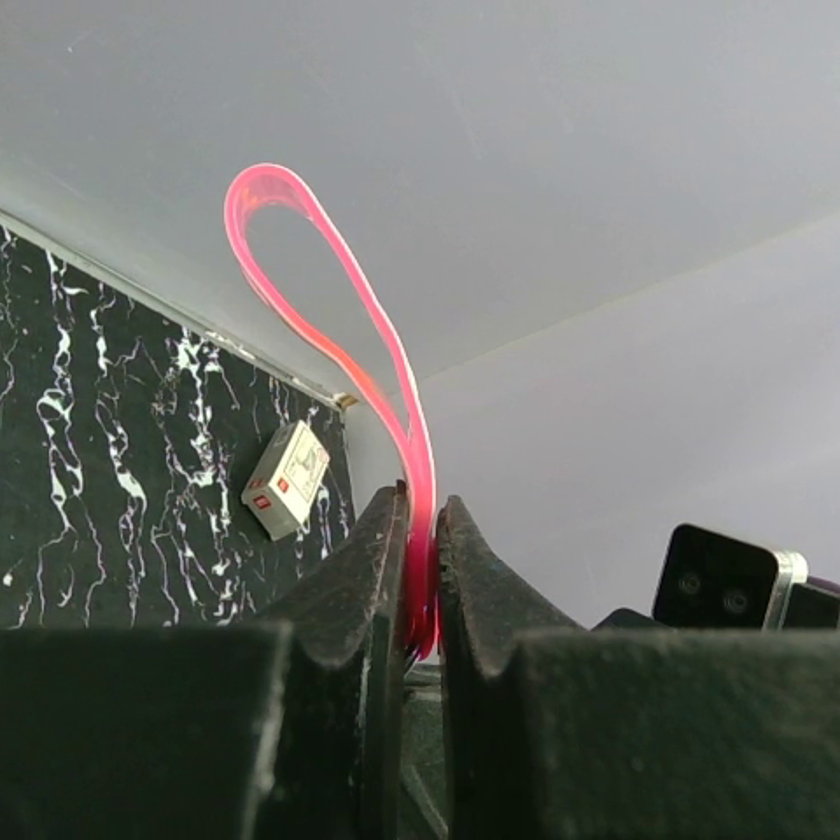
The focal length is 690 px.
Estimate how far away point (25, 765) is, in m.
0.03
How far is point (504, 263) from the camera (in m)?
0.71
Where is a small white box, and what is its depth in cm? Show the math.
Position in the image: (280, 490)
Opposite edges: (257, 464), (315, 496)
Apparent size = sqrt((315 - 257)^2 + (496 - 464)^2) = 66 px
Real size ≈ 6.3 cm
Distance = focal length * real size / apparent size = 690 * 6.3 / 66 = 65.9 cm
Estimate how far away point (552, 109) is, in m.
0.55
